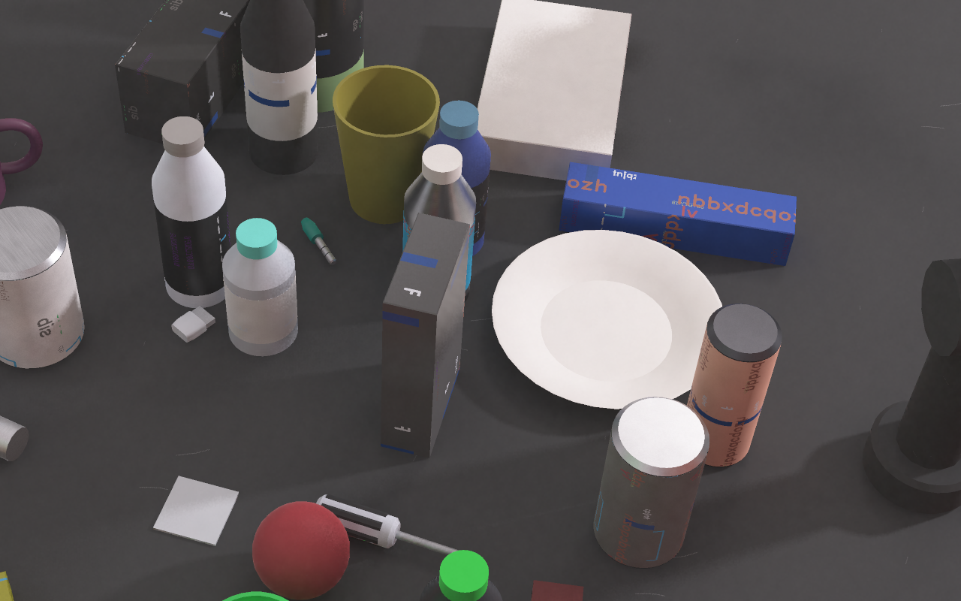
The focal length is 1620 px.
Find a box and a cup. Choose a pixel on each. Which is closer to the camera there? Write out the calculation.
Box: at (552, 87), depth ≈ 143.1 cm
Cup: at (383, 155), depth ≈ 129.0 cm
Comparison: 129.0 < 143.1
Closer: cup
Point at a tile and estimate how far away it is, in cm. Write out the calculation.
Pixel: (196, 511)
Edges: (166, 502), (227, 519)
Size in pixels = √((227 - 166)² + (519 - 502)²) = 63 px
True size ≈ 4.6 cm
Depth = focal length × true size / size in pixels = 1620 × 4.6 / 63 = 118.3 cm
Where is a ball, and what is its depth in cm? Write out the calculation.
Pixel: (300, 550)
Edges: (257, 528), (344, 572)
Size in pixels = √((344 - 257)² + (572 - 528)²) = 97 px
True size ≈ 6.5 cm
Depth = focal length × true size / size in pixels = 1620 × 6.5 / 97 = 108.6 cm
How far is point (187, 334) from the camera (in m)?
1.263
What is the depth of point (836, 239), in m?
1.382
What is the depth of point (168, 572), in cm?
113.4
